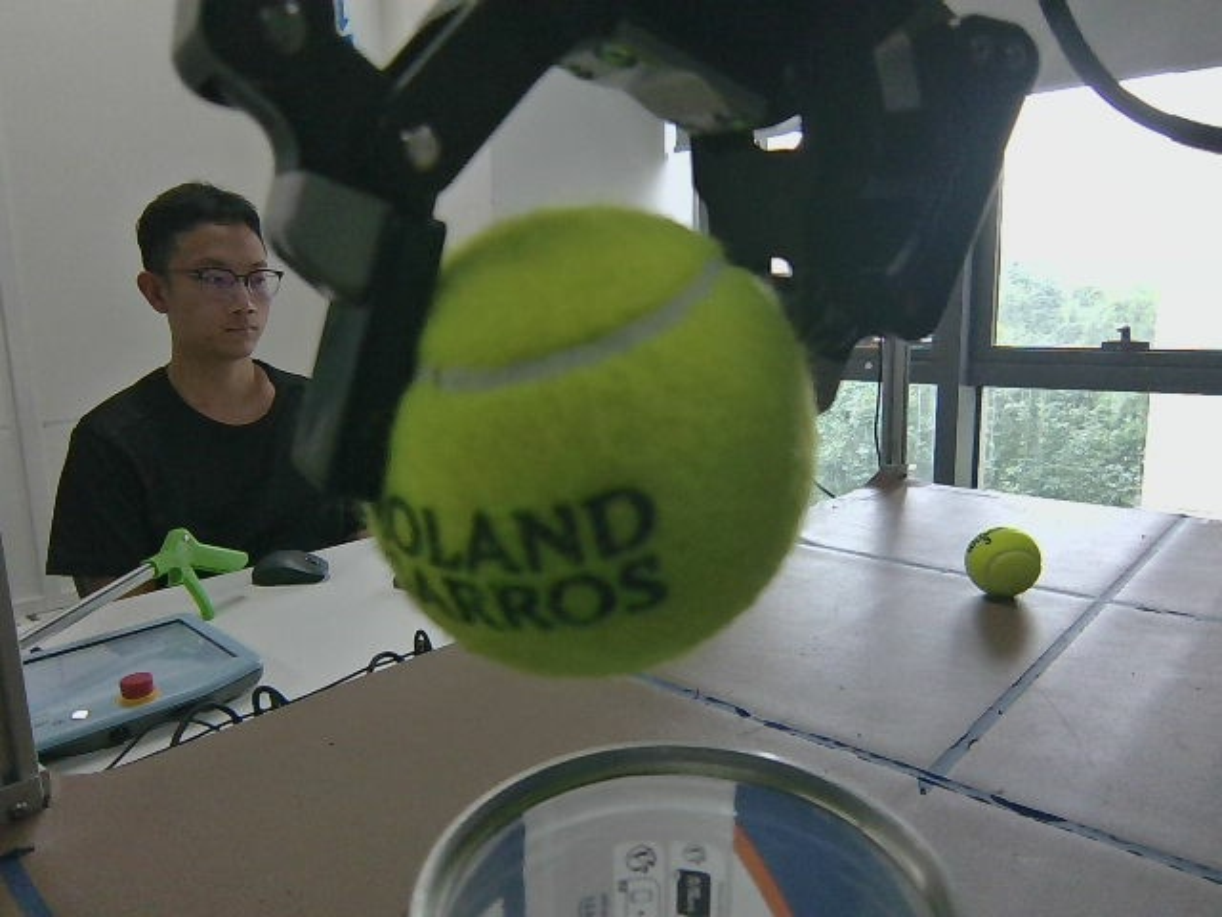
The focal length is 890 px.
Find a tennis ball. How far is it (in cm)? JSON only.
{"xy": [600, 472], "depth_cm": 13.5}
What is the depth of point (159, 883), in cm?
45.6
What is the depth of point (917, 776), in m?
0.54
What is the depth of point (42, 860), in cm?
47.6
